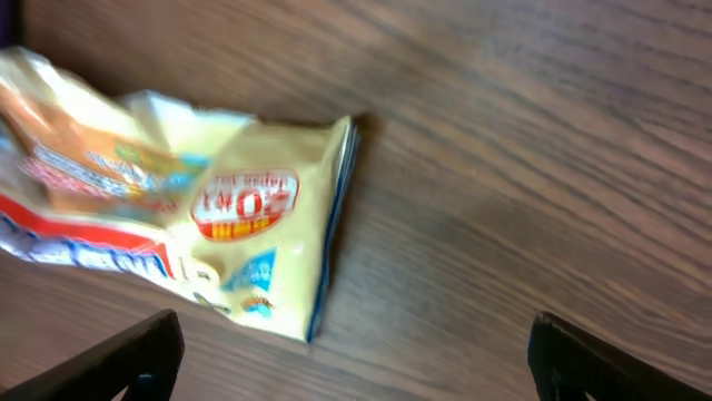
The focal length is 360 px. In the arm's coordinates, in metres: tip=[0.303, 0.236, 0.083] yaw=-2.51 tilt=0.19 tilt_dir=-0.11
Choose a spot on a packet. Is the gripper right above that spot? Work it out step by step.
Packet: pixel (167, 191)
Spot straight below the gripper: (378, 214)
Gap right in the picture ≈ -0.097 m
Gap up in the picture ≈ 0.014 m
Picture right, in the arm's axes = (cos(yaw), sin(yaw)) = (cos(-2.51), sin(-2.51)) = (-0.807, -0.590)
Picture up, in the arm's axes = (-sin(yaw), cos(yaw)) = (0.590, -0.807)
Move = gap right × picture right + gap up × picture up = -0.097 × (-0.807, -0.590) + 0.014 × (0.590, -0.807) = (0.087, 0.046) m
New position = tip + move = (0.303, 0.236) + (0.087, 0.046) = (0.390, 0.282) m
Length of the move = √(0.087² + 0.046²) = 0.098 m
Lined up (within 0.02 m)? 0.098 ≥ 0.02, so no
